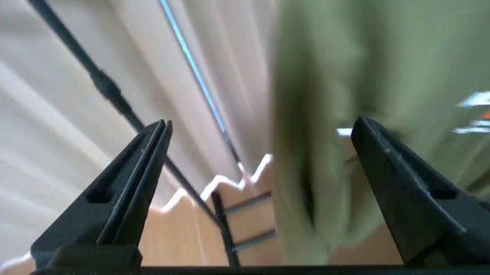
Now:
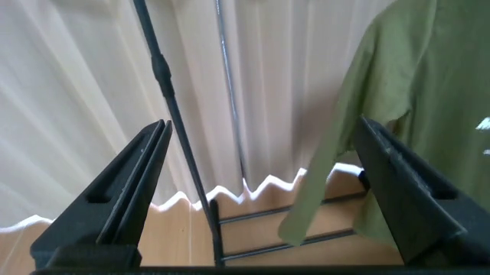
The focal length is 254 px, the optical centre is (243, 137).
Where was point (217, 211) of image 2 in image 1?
[220, 202]
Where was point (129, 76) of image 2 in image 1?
[88, 91]
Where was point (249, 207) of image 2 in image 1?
[251, 191]
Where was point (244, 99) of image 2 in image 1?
[217, 88]
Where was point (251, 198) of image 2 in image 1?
[252, 182]
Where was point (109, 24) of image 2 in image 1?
[44, 40]
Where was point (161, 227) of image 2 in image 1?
[168, 228]
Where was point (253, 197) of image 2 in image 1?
[253, 180]
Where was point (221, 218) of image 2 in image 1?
[226, 209]
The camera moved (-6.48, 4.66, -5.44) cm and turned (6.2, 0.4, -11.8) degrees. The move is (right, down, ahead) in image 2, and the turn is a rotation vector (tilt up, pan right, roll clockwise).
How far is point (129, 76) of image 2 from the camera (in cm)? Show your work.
Same point in image 1: (88, 91)
Lens distortion: small
Without the rotation = (88, 91) rotated by (-6.2, -0.4, 11.8) degrees = (98, 88)
Disparity in x = 98 - 129 = -31 px
Pixels from centre = 98 - 243 = -145 px
Depth = (focal length · move right - pixels from centre · move ahead) / disparity = (254 · (-6.48) - (-145) · (-5.44)) / (-31) = (-1645.92 - 788.8) / (-31) = -2434.72 / (-31) = 78.5 cm
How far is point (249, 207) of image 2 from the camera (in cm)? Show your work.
Same point in image 1: (251, 191)
Lens distortion: small
Without the rotation = (251, 191) rotated by (-6.2, -0.4, 11.8) degrees = (235, 221)
Disparity in x = 235 - 249 = -14 px
Pixels from centre = 235 - 243 = -8 px
Depth = (focal length · move right - pixels from centre · move ahead) / disparity = (254 · (-6.48) - (-8) · (-5.44)) / (-14) = (-1645.92 - 43.52) / (-14) = -1689.44 / (-14) = 120.7 cm
